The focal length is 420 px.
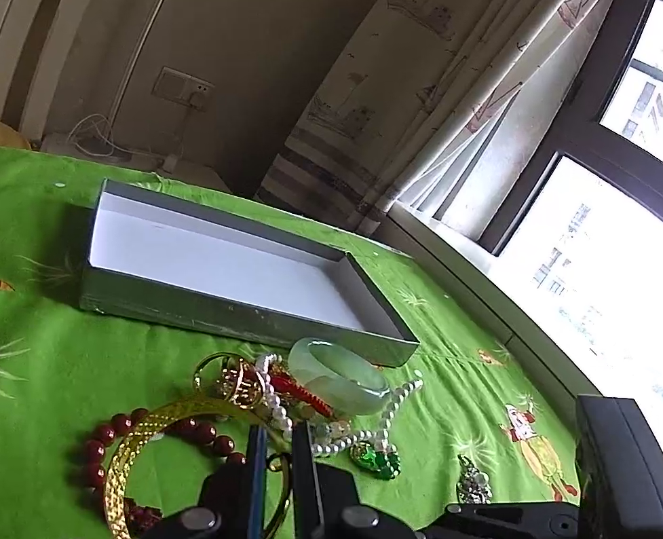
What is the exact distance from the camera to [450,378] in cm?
42.9

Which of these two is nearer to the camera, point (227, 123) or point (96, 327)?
point (96, 327)

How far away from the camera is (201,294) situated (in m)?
0.261

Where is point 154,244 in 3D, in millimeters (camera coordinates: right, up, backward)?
(-155, 25, -347)

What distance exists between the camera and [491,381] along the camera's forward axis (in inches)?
19.23

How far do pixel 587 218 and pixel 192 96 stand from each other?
3.755 feet

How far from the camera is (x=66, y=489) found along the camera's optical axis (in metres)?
0.132

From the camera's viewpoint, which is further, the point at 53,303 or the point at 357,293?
the point at 357,293

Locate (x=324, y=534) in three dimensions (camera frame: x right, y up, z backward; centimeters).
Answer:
(0.0, -5.1, -6.9)

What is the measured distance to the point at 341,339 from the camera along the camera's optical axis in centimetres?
33.1

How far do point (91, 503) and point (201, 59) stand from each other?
115.7 centimetres

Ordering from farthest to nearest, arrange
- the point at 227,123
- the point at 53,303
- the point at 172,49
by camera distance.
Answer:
the point at 227,123 > the point at 172,49 > the point at 53,303

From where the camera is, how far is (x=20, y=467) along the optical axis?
0.126 meters

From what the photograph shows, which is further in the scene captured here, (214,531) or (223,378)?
(223,378)

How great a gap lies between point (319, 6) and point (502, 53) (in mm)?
625

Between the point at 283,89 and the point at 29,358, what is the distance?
1.190 metres

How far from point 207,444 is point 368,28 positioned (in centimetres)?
107.9

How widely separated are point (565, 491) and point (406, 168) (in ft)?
2.173

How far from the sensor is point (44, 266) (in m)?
0.244

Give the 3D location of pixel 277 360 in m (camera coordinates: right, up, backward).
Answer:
(-0.037, -0.063, -0.282)

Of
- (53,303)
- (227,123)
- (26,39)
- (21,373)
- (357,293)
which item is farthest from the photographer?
(227,123)

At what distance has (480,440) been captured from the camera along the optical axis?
0.353m

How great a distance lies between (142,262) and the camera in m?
0.310
